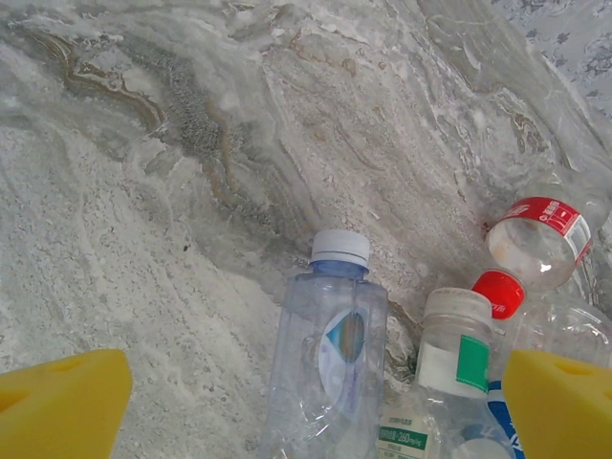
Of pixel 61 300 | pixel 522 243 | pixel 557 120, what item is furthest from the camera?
pixel 557 120

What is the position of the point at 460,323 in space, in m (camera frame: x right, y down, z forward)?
(0.088, 0.055, 0.220)

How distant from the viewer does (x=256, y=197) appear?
233 mm

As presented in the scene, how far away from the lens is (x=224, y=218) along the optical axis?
22.0cm

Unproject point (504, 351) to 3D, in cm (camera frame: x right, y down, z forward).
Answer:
(14.8, 9.3, 28.4)

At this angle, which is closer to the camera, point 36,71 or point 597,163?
point 36,71

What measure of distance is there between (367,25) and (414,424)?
0.302 metres

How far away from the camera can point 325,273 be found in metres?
0.197

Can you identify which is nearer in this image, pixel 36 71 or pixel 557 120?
pixel 36 71

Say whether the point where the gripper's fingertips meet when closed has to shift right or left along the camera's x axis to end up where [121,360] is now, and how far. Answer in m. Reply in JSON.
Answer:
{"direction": "left", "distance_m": 0.047}

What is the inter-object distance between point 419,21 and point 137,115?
276 millimetres

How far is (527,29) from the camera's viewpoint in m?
0.442

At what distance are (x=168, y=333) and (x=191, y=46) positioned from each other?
0.178 meters

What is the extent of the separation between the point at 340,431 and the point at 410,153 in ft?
0.677

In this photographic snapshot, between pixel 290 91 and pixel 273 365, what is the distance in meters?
0.182

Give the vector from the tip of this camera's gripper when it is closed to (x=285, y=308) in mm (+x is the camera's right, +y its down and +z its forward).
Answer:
(-15, 8, 116)

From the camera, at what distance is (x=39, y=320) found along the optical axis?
0.558ft

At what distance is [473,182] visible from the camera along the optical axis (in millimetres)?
323

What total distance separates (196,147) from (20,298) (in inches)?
4.59

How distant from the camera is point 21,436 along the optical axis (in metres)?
0.061

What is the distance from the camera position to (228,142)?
9.21 inches

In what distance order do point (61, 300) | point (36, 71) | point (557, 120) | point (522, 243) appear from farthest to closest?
point (557, 120) > point (522, 243) > point (36, 71) > point (61, 300)

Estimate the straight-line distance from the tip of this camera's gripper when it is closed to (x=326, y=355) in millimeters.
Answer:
117

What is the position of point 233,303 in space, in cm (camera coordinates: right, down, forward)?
(-4.3, 4.1, 21.0)

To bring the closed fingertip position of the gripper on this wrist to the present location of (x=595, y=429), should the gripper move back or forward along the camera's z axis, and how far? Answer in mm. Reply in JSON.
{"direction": "back", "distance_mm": 29}

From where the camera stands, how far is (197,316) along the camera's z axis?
0.654 feet

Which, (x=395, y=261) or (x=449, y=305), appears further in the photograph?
(x=395, y=261)
